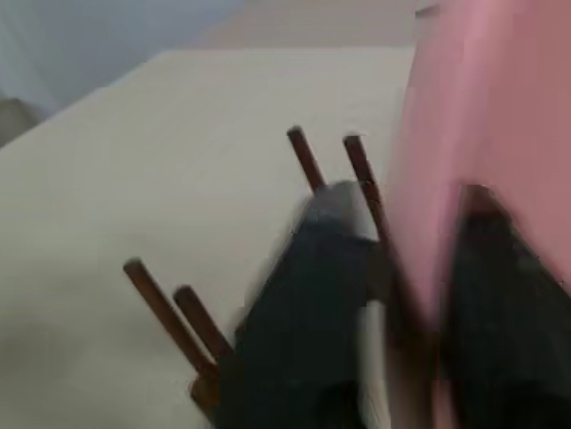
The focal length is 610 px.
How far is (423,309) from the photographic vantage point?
0.235ft

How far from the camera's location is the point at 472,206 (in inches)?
2.94

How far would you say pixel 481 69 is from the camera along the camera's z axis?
6.6 cm

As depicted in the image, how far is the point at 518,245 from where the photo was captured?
6.9 centimetres

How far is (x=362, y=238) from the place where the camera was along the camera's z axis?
2.73 inches

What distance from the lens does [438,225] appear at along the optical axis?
0.07 meters
